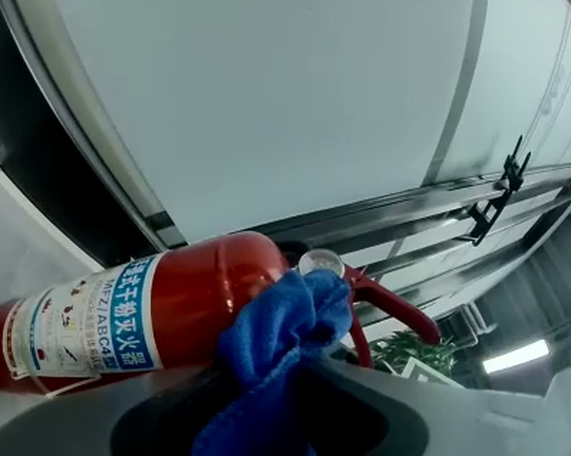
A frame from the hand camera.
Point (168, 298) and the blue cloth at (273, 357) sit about 7.5 cm from each other.
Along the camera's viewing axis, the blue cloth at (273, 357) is 8.2 cm out.
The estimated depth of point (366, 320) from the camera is 118.1 cm.
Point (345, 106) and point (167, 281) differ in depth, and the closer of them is point (167, 281).
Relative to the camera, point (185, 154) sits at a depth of 31.9 cm.
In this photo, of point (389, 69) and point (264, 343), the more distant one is point (389, 69).
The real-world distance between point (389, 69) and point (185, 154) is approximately 35.5 cm.
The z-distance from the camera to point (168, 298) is 11.5 cm.
